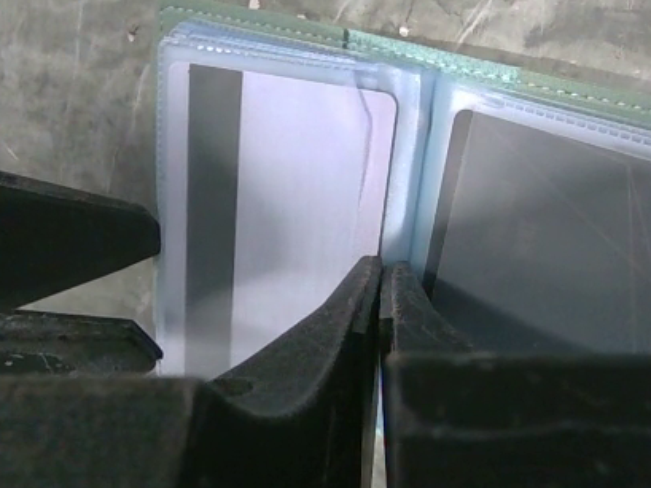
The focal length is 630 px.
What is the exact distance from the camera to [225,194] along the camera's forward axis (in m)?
0.16

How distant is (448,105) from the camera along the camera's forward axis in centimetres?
12.8

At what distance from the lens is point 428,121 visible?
0.434 ft

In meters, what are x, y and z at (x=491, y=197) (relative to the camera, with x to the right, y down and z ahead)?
(0.035, -0.010, 0.128)

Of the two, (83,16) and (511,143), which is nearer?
(511,143)

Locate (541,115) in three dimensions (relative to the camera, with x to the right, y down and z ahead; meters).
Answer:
(0.043, -0.025, 0.118)

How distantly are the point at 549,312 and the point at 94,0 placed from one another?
6.23 inches

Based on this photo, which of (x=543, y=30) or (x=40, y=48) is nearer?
(x=543, y=30)

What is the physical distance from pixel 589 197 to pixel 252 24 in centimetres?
9.6

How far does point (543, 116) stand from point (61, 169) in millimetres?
169

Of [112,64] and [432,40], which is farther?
[112,64]

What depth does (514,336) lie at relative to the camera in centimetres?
13.3

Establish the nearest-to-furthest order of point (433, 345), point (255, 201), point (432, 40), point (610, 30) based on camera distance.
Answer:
point (433, 345) < point (610, 30) < point (432, 40) < point (255, 201)

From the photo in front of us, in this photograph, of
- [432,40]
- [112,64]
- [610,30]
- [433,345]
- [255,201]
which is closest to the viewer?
[433,345]

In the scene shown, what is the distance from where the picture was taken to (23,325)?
13.2 centimetres

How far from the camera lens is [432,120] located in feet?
0.43

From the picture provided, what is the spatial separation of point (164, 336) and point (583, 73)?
0.430 feet

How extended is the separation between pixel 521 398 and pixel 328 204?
118 mm

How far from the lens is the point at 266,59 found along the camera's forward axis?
0.474 feet

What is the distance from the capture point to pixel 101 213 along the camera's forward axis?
167 millimetres

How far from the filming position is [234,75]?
14.9 cm

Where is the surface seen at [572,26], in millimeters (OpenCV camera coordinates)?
(49, -43, 117)
